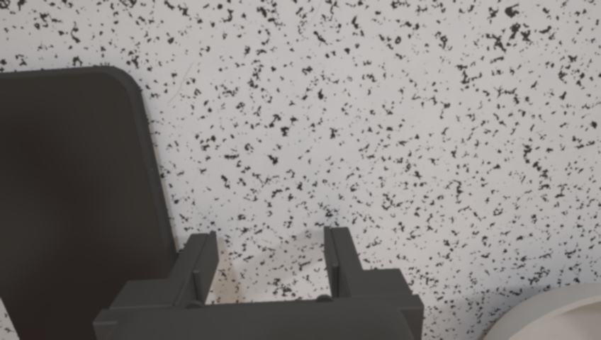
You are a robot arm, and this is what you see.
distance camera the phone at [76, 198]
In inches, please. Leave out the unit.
5.3
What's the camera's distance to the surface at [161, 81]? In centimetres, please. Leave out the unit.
12.8
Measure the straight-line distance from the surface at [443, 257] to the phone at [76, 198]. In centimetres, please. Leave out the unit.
15.2
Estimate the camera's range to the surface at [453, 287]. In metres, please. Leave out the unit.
0.164
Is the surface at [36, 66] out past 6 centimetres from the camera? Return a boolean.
true
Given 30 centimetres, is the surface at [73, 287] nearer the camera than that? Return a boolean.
true
